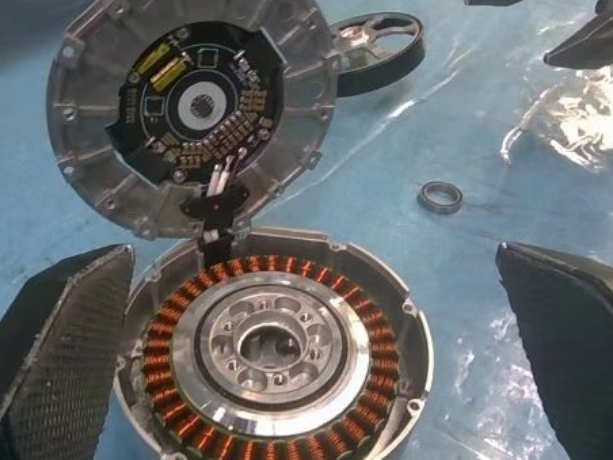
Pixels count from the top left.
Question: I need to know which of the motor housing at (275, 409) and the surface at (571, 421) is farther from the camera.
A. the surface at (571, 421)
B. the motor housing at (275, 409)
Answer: B

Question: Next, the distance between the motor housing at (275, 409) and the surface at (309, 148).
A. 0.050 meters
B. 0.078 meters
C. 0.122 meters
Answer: B

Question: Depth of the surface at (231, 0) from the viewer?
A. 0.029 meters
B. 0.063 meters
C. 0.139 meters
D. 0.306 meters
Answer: C

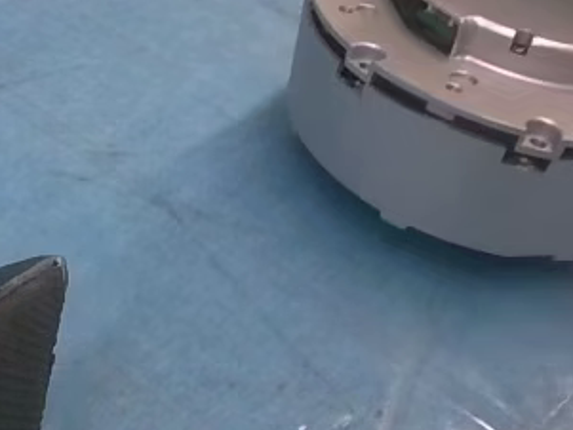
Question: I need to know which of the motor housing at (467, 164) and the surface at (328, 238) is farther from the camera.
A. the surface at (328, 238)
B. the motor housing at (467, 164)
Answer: A

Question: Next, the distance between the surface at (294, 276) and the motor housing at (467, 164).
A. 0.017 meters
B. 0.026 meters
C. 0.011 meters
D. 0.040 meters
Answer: D

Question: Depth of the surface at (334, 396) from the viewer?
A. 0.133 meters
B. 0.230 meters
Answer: A

